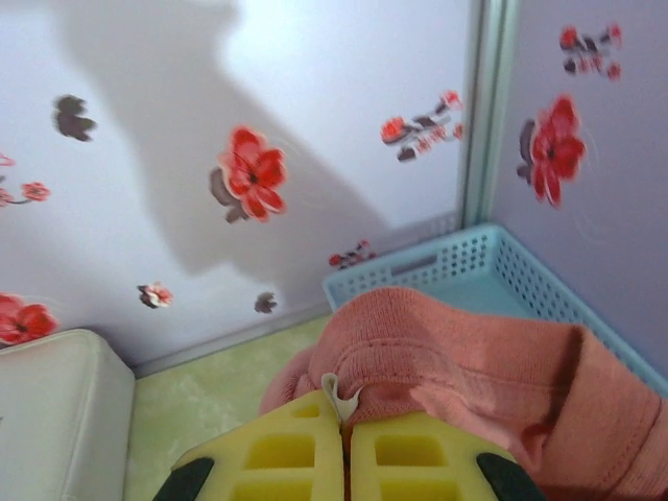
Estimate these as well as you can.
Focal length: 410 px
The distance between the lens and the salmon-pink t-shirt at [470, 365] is 103mm.
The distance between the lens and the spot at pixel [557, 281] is 467mm.
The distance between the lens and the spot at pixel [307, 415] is 80mm.
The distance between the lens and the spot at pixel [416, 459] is 72mm.
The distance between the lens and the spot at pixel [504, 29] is 410mm.
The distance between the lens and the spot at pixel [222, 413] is 485mm.
